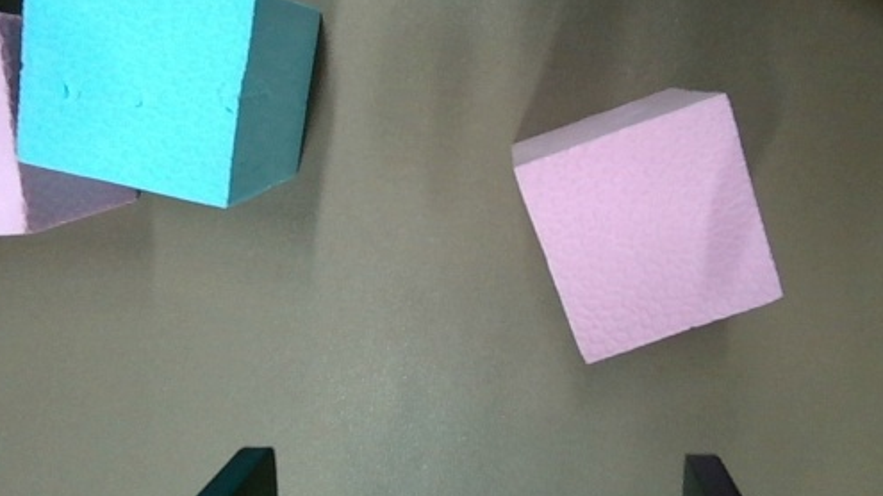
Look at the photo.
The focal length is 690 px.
Do you see a loose pink block anywhere? Reply YES or NO.
YES
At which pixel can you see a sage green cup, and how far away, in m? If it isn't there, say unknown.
unknown
